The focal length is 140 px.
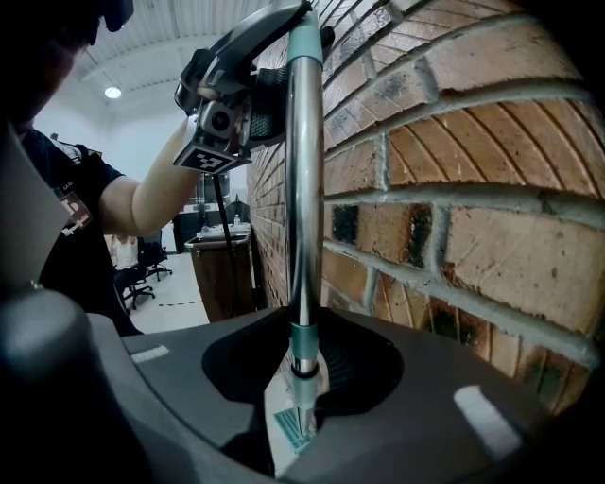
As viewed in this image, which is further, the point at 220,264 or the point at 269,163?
the point at 220,264

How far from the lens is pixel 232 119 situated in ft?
0.356

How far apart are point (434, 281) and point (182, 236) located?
5.415 metres

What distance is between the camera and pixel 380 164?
0.109 meters

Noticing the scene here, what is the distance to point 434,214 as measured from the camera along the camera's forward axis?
75 millimetres

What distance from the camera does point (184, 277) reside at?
229.3 centimetres

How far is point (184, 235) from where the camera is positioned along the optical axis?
12.366 ft

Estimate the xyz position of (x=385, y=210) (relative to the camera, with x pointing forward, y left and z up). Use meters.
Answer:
(0.112, -0.069, 0.025)

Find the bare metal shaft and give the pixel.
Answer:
(305, 180)

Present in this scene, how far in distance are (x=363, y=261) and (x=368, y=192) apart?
7.0 centimetres

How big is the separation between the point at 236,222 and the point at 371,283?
180.8 cm

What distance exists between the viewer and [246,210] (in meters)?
2.255

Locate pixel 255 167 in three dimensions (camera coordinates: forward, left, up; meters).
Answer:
(1.064, 0.401, 0.587)

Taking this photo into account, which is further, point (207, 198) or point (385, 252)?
point (207, 198)

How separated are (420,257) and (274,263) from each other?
56.2 cm

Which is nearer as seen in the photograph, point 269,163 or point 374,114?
point 374,114

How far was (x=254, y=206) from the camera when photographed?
1262mm

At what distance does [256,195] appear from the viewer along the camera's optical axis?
3.559ft
